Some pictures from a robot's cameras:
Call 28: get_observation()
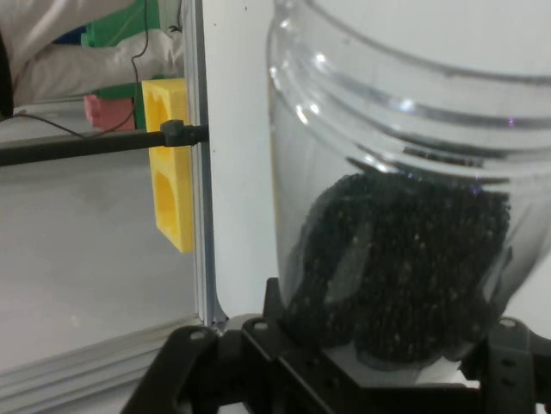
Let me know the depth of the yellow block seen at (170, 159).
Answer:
0.91 metres
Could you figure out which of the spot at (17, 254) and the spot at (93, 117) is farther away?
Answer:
the spot at (93, 117)
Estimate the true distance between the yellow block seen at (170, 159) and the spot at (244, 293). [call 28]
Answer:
0.32 metres
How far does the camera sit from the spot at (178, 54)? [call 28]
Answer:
2.00 metres
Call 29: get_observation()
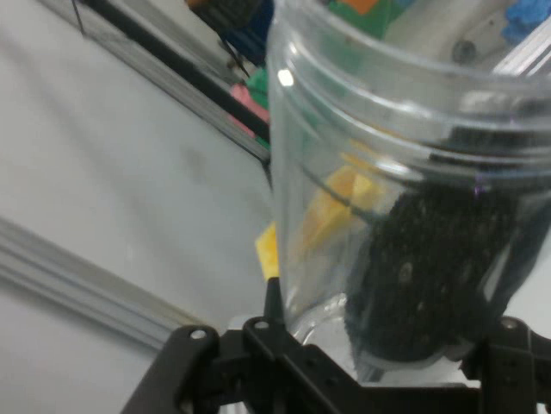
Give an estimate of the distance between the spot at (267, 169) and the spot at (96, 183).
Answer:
1.12 metres
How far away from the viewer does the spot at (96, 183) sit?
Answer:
1.21 metres
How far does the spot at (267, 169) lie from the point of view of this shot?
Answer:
2.26 metres
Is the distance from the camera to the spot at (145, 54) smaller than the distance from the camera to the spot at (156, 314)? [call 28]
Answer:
nope
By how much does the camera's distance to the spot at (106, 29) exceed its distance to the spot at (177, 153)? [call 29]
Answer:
0.36 metres
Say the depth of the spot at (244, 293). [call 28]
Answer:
0.69 metres
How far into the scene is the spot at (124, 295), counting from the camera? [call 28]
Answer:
1.16 metres
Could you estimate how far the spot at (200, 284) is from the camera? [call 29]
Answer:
1.17 metres
